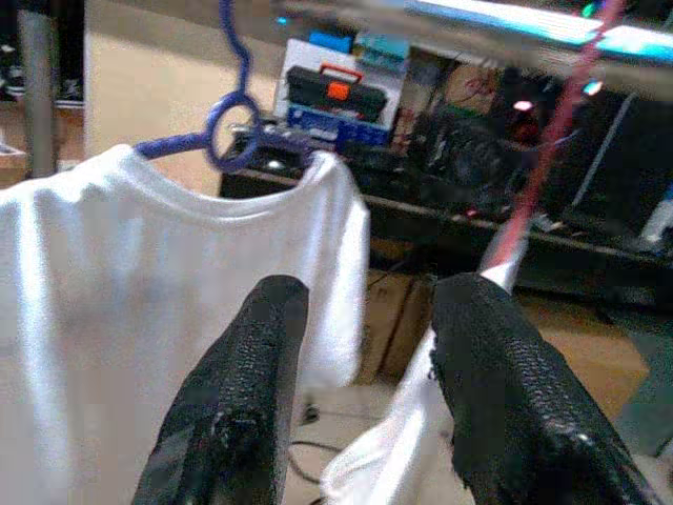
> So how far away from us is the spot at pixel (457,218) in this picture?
That's 801 millimetres.
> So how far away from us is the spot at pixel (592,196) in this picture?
That's 874 millimetres.
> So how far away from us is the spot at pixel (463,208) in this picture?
That's 849 millimetres.
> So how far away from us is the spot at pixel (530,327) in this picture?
That's 75 millimetres.
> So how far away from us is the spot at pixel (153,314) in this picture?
That's 281 millimetres.
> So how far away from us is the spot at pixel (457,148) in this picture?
That's 1021 millimetres.
